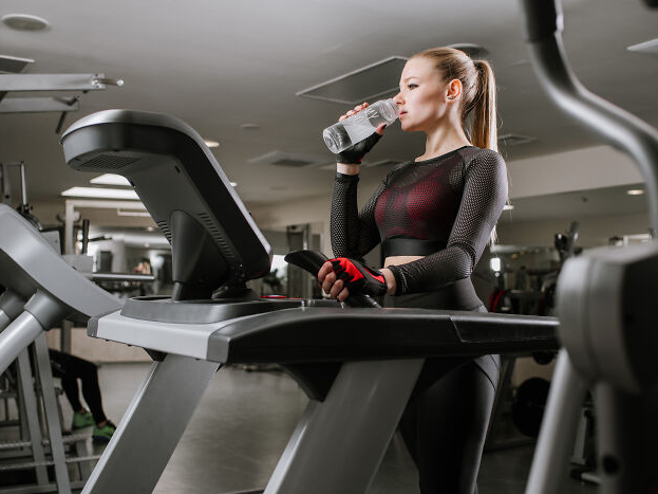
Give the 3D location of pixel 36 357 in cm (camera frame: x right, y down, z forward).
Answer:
(-131, 49, 306)

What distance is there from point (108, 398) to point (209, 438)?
2.06m

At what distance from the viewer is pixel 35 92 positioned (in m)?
5.27

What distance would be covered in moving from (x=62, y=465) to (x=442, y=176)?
2.24 metres

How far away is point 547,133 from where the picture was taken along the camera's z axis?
6299 millimetres

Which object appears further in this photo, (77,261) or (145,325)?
(77,261)

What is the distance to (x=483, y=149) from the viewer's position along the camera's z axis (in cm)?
127

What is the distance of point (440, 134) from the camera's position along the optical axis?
1384mm

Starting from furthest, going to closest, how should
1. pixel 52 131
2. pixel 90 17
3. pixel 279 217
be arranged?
pixel 279 217 > pixel 52 131 > pixel 90 17

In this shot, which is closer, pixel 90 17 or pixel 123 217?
pixel 90 17

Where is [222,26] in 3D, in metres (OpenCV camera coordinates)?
(-0.60, -1.23, 3.85)

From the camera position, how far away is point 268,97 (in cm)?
528

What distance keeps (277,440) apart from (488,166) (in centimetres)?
343

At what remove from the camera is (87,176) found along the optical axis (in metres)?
8.43

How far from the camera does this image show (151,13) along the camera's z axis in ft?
12.0

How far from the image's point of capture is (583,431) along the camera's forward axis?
3.76 m

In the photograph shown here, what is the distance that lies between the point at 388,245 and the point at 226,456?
2.89 m

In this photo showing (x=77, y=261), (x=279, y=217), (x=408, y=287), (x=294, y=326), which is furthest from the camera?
(x=279, y=217)

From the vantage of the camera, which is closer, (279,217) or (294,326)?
(294,326)

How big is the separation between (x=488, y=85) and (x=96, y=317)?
0.90 metres

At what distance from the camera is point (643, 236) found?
952cm

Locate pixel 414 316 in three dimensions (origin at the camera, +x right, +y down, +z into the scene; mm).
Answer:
(99, 81, 790)

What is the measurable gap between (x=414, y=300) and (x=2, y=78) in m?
2.59
